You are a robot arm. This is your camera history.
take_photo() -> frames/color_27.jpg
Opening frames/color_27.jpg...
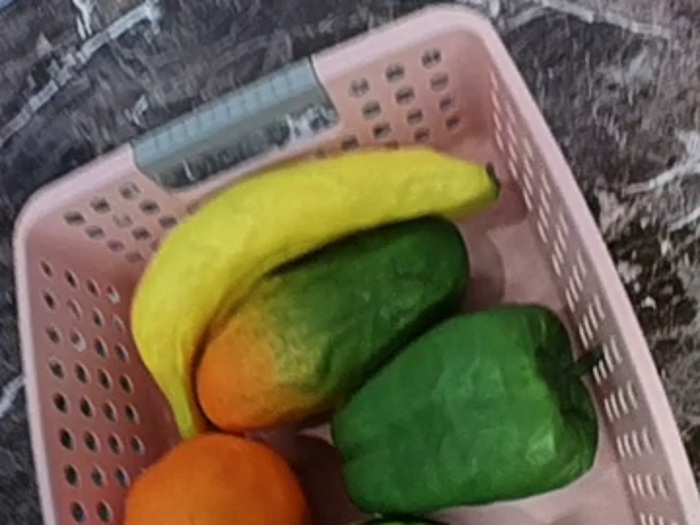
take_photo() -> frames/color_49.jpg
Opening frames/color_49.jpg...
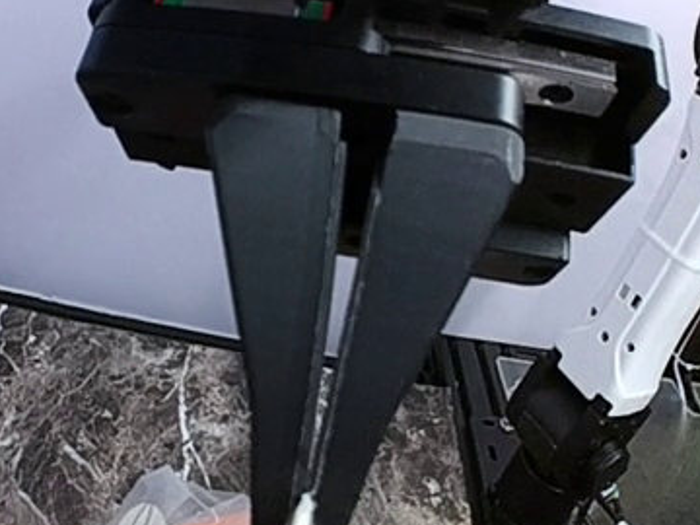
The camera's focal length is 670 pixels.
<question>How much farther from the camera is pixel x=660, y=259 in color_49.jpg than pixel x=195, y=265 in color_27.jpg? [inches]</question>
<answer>4.3 inches</answer>
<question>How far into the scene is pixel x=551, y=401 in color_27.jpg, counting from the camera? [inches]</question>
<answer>About 7.6 inches</answer>
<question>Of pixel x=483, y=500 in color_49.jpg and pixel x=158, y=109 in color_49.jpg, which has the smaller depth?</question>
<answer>Pixel x=158, y=109 in color_49.jpg</answer>
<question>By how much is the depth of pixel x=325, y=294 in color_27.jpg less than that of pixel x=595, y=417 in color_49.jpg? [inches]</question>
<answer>5.5 inches</answer>
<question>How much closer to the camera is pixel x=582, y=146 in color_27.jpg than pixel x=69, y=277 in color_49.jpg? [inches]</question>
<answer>13.0 inches</answer>
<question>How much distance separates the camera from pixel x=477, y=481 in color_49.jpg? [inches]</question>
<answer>About 20.2 inches</answer>
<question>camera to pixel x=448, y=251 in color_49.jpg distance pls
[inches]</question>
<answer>About 3.6 inches</answer>
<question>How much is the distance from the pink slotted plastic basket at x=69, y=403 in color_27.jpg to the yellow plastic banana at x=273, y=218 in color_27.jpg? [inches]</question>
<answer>About 4.4 inches</answer>
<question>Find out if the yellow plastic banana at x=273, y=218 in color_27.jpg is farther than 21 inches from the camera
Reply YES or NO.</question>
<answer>NO</answer>
